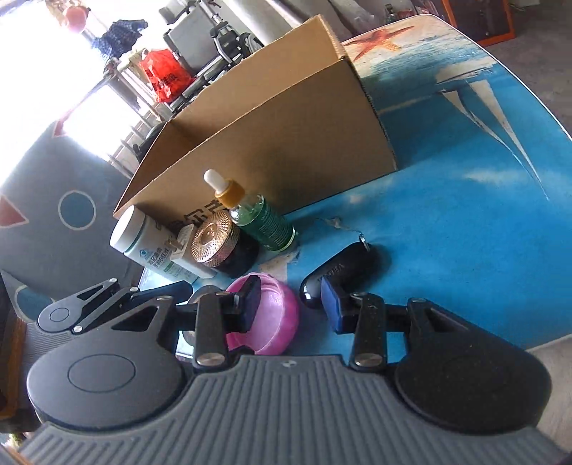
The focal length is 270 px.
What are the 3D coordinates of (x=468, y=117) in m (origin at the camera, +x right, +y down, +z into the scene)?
(0.178, -0.102, 0.209)

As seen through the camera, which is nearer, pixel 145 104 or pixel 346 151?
pixel 346 151

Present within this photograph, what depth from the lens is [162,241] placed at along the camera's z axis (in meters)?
0.28

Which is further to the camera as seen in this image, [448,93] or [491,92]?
[448,93]

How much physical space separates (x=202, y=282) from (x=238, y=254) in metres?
0.08

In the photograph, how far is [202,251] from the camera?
0.26 m

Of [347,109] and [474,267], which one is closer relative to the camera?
[474,267]

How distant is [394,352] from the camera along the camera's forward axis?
0.14m

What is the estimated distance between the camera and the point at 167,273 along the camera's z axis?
297mm

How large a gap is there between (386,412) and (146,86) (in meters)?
2.27

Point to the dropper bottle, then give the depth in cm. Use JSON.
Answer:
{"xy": [264, 218], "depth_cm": 23.8}

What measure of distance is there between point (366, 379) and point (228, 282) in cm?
24.2

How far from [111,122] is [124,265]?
0.96m

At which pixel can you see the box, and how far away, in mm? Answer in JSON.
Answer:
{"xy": [271, 132], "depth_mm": 206}

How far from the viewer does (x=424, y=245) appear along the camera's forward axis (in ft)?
0.58

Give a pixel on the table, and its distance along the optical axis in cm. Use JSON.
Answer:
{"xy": [446, 233], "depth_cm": 17.1}

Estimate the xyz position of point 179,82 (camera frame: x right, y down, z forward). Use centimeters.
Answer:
(-61.9, -76.3, 126.5)

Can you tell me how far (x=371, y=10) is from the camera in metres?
1.37

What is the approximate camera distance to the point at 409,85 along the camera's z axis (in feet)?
0.94

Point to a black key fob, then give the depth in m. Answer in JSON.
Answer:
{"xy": [340, 268], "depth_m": 0.168}

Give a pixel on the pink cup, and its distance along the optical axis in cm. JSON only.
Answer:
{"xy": [271, 315], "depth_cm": 18.9}

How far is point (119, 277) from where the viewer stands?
1.19m
